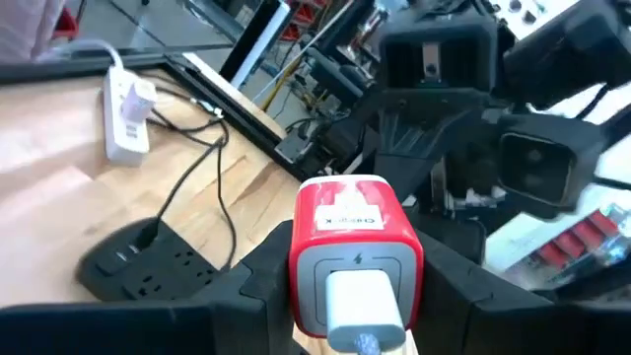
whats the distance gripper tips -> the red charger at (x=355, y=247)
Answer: 3.5 centimeters
